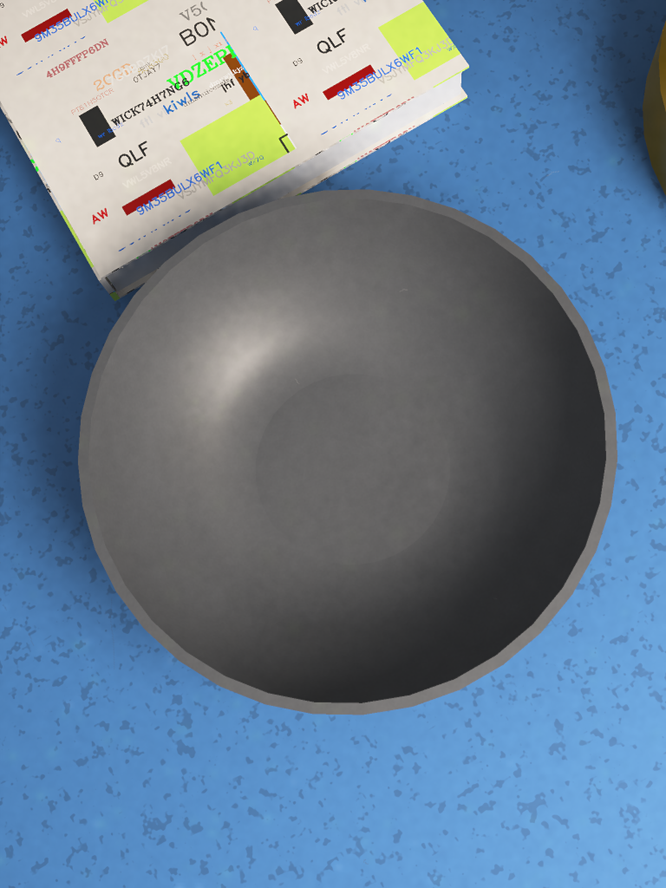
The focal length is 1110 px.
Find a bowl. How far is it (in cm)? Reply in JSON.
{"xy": [348, 452], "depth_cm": 34.5}
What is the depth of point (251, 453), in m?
0.348
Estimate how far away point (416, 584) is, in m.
0.333
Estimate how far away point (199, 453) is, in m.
0.344
